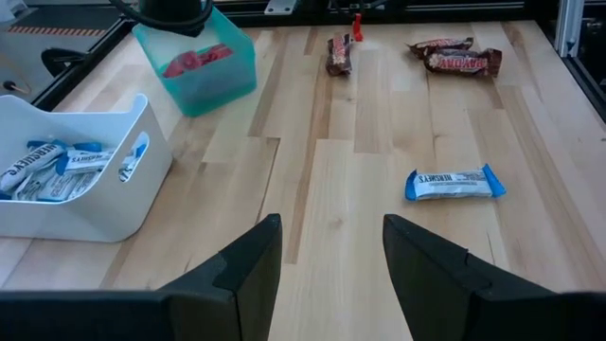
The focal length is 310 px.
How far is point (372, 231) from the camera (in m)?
0.28
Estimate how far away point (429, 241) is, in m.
0.08
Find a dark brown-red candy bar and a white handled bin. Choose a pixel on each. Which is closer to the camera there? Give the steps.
Dark brown-red candy bar: pixel (457, 62), depth ≈ 40.2 cm
White handled bin: pixel (99, 217), depth ≈ 26.3 cm
Compare the depths: 26.3 < 40.2
Closer to the camera: white handled bin
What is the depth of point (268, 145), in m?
0.36
